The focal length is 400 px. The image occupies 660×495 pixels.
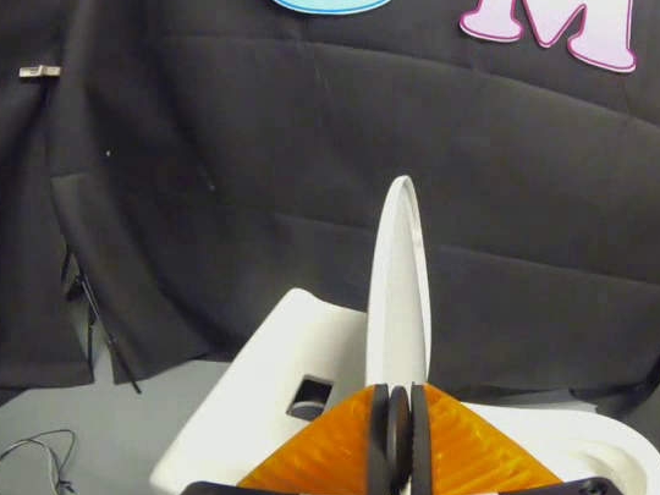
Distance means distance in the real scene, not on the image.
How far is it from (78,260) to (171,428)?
53.2 cm

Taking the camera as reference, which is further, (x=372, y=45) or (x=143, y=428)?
(x=143, y=428)

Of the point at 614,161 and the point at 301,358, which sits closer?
the point at 301,358

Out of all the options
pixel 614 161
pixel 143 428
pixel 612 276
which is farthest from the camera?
pixel 143 428

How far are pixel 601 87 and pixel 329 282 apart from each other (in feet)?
2.41

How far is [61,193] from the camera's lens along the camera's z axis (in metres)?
0.78

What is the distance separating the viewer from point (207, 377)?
1084mm

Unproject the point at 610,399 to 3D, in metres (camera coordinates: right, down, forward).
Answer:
(0.906, 0.611, 1.012)

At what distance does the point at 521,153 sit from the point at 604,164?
0.18 m

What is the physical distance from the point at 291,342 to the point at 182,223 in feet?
1.83

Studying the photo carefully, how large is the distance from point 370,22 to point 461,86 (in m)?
0.22

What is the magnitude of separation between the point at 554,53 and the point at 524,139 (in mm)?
205

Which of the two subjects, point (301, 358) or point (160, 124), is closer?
point (301, 358)

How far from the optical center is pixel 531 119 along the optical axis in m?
0.63

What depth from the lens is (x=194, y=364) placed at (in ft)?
3.67

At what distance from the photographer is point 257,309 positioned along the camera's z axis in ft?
3.16

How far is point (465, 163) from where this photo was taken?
2.283ft

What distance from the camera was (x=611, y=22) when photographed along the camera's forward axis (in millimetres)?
504

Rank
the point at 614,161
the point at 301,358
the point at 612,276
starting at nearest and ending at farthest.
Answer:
the point at 301,358 < the point at 614,161 < the point at 612,276

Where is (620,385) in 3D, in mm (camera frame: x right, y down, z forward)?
(854, 507, 917)

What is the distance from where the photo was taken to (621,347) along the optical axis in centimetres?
82.1

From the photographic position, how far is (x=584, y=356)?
2.791 feet

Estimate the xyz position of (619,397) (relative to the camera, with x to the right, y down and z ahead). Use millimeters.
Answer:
(918, 597, 980)
